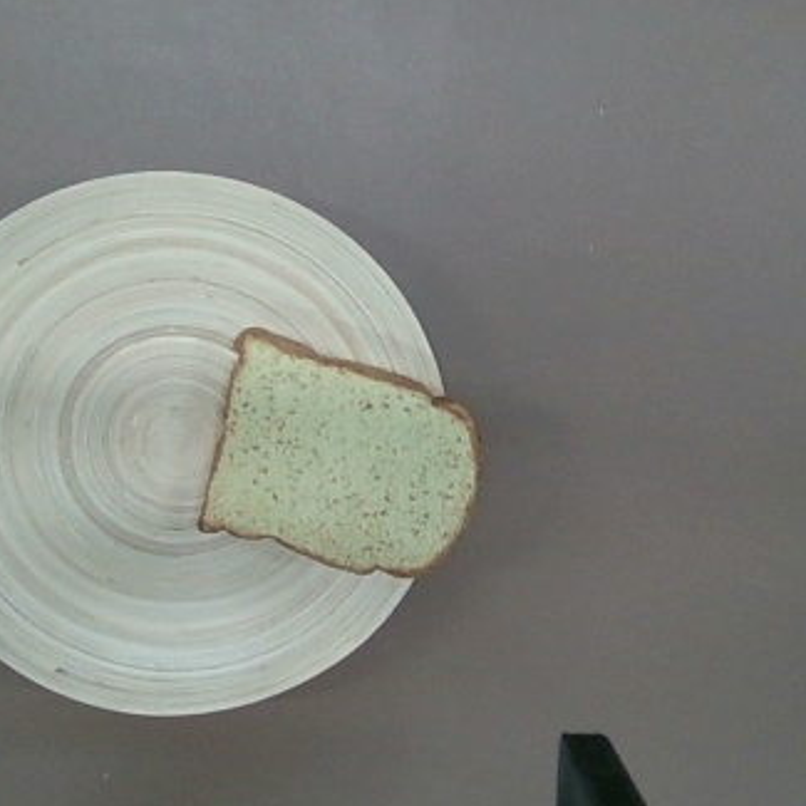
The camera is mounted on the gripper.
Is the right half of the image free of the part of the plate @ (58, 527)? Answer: Yes
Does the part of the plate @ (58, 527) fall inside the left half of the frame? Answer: Yes
